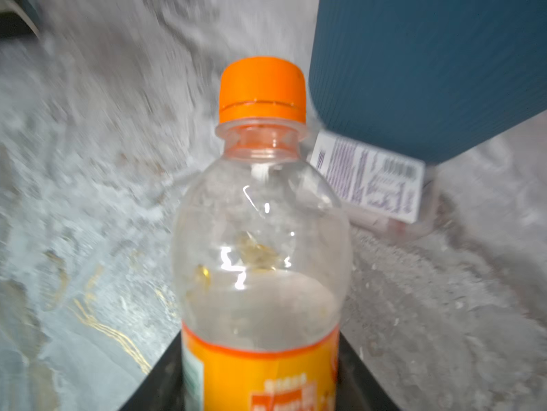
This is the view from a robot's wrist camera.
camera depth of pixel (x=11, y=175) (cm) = 22.8
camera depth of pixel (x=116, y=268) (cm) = 20.9
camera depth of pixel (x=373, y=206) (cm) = 19.2
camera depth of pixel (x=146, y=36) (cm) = 28.3
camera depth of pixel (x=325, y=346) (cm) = 6.5
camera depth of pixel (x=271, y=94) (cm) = 7.8
